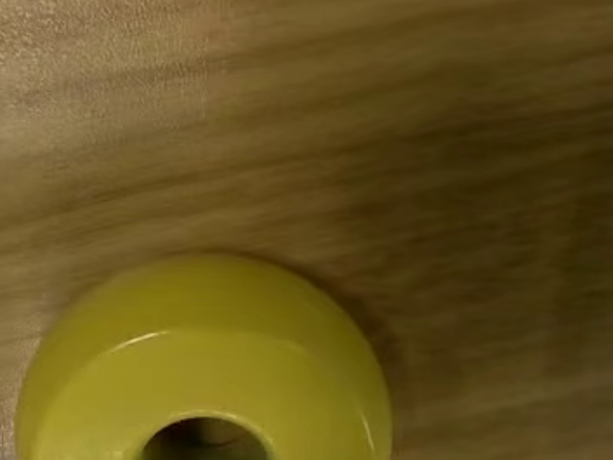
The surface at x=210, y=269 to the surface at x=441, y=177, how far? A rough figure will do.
33 millimeters
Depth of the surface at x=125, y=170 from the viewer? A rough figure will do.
86 millimeters
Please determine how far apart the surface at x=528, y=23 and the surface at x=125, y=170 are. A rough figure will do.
53 millimeters
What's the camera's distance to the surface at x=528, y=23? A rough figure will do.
87 millimeters
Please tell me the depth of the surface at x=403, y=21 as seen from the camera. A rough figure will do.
85 millimeters
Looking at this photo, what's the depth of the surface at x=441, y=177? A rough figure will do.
92 millimeters
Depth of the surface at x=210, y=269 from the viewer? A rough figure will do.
83 millimeters
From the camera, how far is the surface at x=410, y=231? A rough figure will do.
94 millimeters
